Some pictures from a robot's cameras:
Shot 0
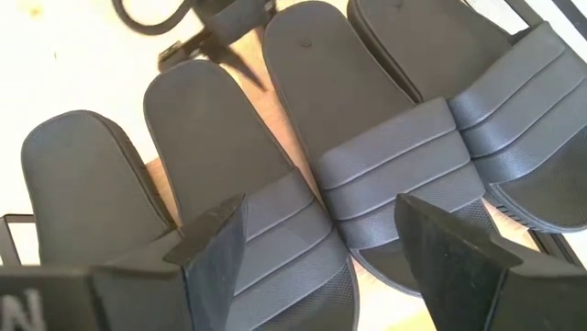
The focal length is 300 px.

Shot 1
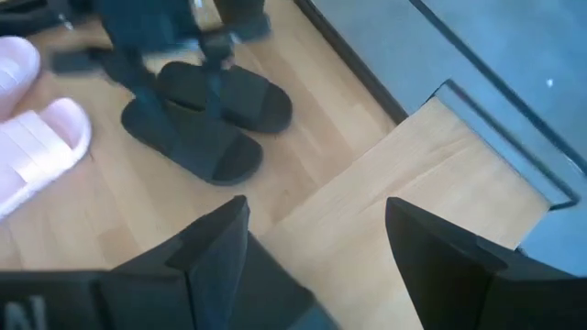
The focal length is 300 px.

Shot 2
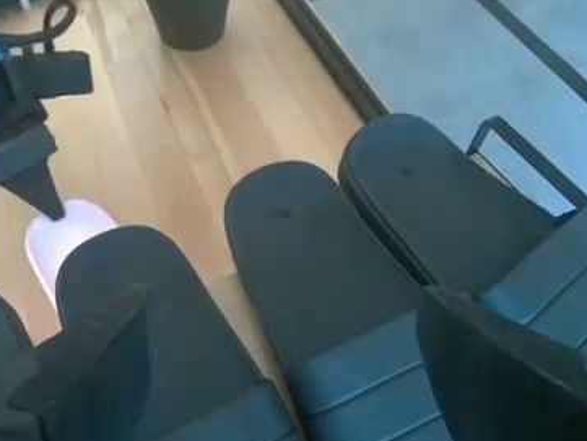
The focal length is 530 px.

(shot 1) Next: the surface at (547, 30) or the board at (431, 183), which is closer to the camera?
The board at (431, 183)
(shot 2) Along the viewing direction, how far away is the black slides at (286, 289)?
278 millimetres
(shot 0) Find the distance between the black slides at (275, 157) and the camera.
200 millimetres
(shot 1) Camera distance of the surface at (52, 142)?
440 millimetres
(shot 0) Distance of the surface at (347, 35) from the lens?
227 millimetres
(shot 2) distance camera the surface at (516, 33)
2215 millimetres
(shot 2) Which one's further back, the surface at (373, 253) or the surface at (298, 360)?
The surface at (373, 253)
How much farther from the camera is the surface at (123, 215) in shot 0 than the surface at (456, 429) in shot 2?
106 millimetres
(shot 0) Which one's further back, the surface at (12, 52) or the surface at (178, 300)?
The surface at (12, 52)
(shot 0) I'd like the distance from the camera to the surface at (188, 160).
204 millimetres
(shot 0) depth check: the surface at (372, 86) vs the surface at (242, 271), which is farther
The surface at (372, 86)
